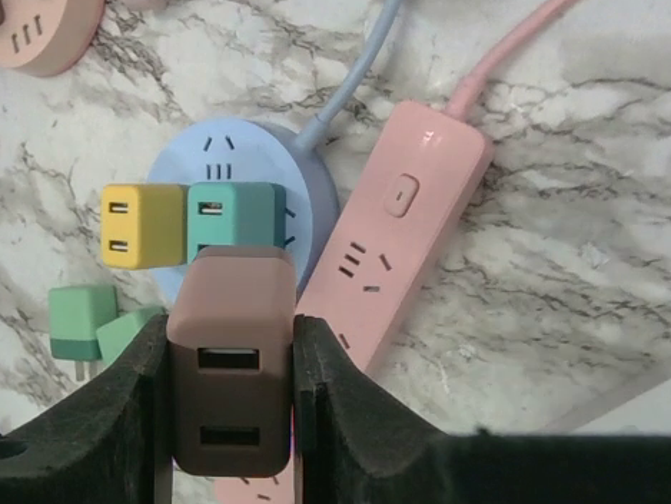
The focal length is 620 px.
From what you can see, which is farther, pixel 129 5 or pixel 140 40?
pixel 140 40

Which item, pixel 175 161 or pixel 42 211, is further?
pixel 42 211

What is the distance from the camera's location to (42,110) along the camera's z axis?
40.5 cm

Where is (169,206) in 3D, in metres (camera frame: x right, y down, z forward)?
(-0.081, -0.022, 0.296)

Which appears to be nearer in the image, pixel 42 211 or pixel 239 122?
pixel 239 122

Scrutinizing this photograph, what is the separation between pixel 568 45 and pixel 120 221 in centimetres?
20.9

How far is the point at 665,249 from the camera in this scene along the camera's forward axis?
0.847ft

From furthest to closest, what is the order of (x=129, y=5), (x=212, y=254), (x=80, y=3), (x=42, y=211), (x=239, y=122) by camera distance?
(x=42, y=211) > (x=80, y=3) > (x=129, y=5) > (x=239, y=122) > (x=212, y=254)

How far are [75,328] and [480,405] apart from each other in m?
0.240

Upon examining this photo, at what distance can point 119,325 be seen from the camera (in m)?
0.355

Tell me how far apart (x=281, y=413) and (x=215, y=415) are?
0.044ft

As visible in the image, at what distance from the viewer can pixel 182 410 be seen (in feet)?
0.406

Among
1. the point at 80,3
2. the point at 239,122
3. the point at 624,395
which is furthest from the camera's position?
the point at 80,3

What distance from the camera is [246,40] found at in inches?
13.08

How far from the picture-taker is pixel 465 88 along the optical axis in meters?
0.270

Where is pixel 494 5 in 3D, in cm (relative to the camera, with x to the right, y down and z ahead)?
(6.8, -10.7, 27.8)

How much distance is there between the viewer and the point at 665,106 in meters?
0.254

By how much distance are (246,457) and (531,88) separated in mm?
210

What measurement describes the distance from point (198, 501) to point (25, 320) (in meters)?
0.185

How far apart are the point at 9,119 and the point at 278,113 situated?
225 millimetres

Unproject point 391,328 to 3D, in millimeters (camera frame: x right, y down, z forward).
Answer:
(24, 34, 282)

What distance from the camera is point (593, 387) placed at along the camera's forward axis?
27.3 cm

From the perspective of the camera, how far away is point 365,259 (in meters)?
0.281
